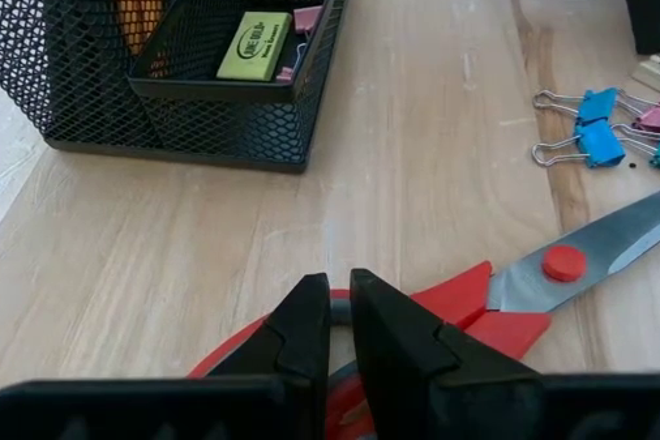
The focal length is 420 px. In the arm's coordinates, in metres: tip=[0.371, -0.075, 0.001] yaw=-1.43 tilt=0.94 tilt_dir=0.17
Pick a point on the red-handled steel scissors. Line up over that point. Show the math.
Red-handled steel scissors: pixel (555, 264)
Going straight down, the gripper lands at: (334, 308)
Error right in the picture ≈ 0.057 m
Error up in the picture ≈ 0.003 m
Picture right, in the arm's axes = (cos(yaw), sin(yaw)) = (cos(-1.43), sin(-1.43)) = (0.140, -0.990)
Picture up, in the arm's axes = (-sin(yaw), cos(yaw)) = (0.990, 0.140)
Move = error right × picture right + error up × picture up = 0.057 × (0.140, -0.990) + 0.003 × (0.990, 0.140) = (0.011, -0.056) m
Target = tip + move = (0.371, -0.075) + (0.011, -0.056) = (0.382, -0.131) m
Length of the move = √(0.011² + (-0.056)²) = 0.057 m
Lined up to begin with (within 0.02 m)? 0.057 ≥ 0.02, so no
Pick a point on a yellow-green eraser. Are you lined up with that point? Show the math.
Yellow-green eraser: pixel (255, 46)
Going straight down, the gripper lands at: (334, 308)
Error right in the picture ≈ -0.029 m
Error up in the picture ≈ 0.118 m
Picture right, in the arm's axes = (cos(yaw), sin(yaw)) = (cos(-1.43), sin(-1.43)) = (0.140, -0.990)
Picture up, in the arm's axes = (-sin(yaw), cos(yaw)) = (0.990, 0.140)
Move = error right × picture right + error up × picture up = -0.029 × (0.140, -0.990) + 0.118 × (0.990, 0.140) = (0.113, 0.045) m
Target = tip + move = (0.371, -0.075) + (0.113, 0.045) = (0.484, -0.030) m
Length of the move = √(0.113² + 0.045²) = 0.122 m
Lined up (within 0.02 m)? 0.122 ≥ 0.02, so no
